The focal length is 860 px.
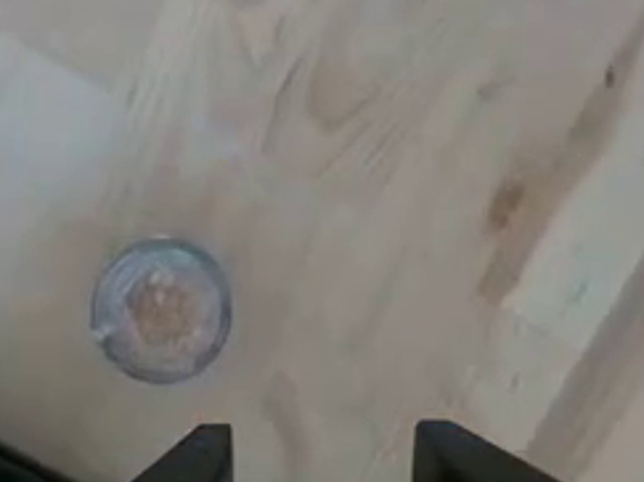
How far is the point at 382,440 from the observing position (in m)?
0.292

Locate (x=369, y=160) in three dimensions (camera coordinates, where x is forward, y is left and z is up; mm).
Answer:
(286, -15, 26)

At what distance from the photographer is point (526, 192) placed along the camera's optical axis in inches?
11.67

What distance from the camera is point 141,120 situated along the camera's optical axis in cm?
27.1

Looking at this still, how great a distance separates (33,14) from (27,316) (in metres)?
0.095

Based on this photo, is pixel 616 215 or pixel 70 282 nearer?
pixel 70 282

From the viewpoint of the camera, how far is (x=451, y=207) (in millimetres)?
292

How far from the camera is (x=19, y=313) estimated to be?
26.7 cm

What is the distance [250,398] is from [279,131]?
88 millimetres

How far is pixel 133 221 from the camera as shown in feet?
0.896

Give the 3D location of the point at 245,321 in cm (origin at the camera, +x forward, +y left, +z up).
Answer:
(28.2, 2.6, -2.7)

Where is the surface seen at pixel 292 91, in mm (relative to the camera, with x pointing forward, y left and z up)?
(280, 10, 48)

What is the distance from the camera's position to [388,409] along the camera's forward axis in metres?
0.292

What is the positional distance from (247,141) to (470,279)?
0.288ft

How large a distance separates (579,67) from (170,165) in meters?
0.139

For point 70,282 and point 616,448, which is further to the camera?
point 616,448

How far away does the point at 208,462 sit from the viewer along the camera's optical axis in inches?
3.53

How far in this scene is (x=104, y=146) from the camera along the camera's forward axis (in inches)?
10.62

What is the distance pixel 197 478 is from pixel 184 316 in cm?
14.1

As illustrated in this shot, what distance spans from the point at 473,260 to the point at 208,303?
0.106 m
